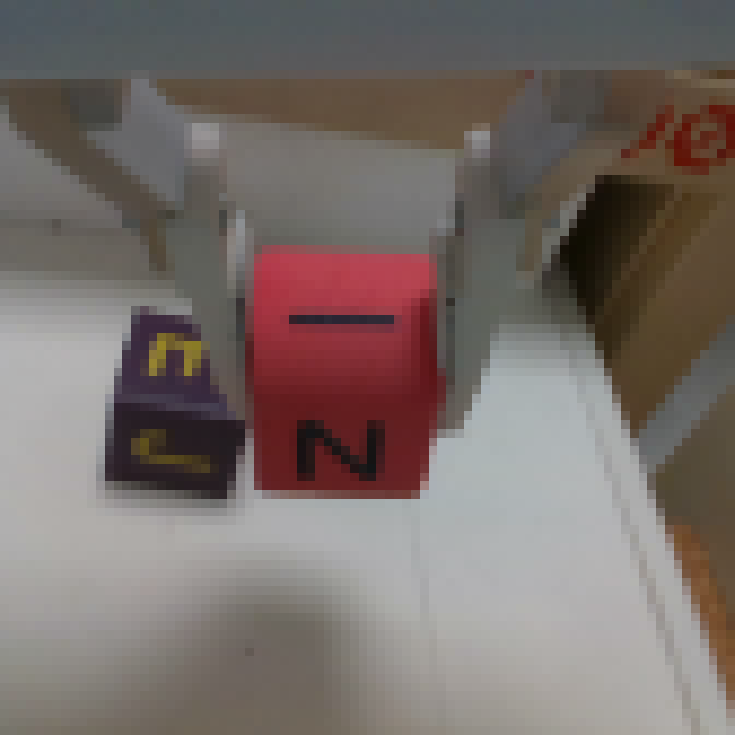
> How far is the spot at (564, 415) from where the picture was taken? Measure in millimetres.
315 mm
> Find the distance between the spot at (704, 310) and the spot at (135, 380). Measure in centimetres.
22.2 cm
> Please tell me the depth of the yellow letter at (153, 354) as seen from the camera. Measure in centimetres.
23.9 cm
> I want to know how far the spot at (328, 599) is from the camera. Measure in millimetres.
243 mm
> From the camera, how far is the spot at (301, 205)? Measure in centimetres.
31.3 cm
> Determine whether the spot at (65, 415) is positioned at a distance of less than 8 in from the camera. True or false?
False
